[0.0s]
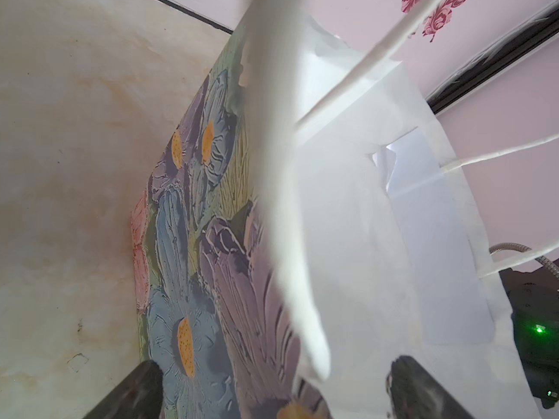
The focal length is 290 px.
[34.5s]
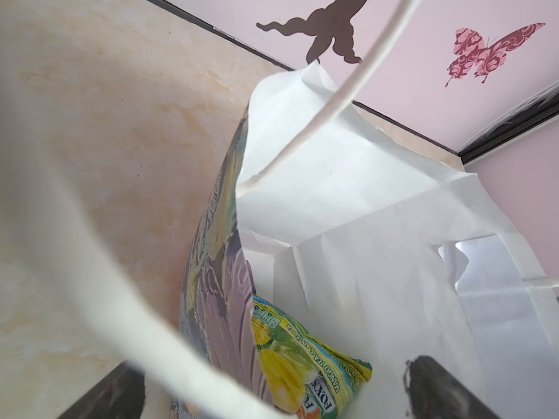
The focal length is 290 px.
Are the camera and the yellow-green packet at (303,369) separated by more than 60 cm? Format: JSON {"answer": false}
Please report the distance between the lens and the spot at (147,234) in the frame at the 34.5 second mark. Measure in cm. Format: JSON {"answer_cm": 32.3}
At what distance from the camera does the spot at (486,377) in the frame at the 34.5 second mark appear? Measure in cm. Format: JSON {"answer_cm": 18.9}
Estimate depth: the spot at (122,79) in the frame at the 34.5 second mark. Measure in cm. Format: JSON {"answer_cm": 37.9}
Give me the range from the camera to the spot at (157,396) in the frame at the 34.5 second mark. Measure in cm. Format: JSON {"answer_cm": 27.2}
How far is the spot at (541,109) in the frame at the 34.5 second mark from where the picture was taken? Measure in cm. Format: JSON {"answer_cm": 76.6}
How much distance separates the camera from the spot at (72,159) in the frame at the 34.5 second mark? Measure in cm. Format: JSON {"answer_cm": 31.2}
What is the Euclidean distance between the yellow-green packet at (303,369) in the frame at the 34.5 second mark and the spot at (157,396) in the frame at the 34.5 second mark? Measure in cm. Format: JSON {"answer_cm": 14.5}
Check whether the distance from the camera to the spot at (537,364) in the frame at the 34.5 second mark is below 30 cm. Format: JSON {"answer": true}
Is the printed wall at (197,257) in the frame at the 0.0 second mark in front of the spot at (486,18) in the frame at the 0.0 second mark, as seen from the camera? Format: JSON {"answer": true}
